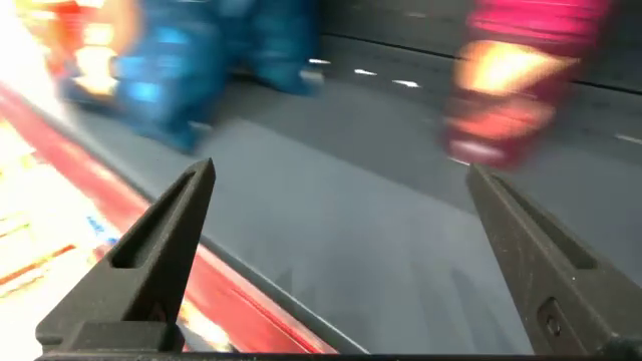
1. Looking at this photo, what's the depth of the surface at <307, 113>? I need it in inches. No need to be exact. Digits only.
16
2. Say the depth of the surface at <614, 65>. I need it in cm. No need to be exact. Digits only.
32
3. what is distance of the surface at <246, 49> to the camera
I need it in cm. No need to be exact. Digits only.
38
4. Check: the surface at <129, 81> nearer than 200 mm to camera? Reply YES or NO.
NO
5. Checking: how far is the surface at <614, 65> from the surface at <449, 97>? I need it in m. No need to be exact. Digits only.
0.16
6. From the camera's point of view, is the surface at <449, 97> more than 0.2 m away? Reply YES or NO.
YES
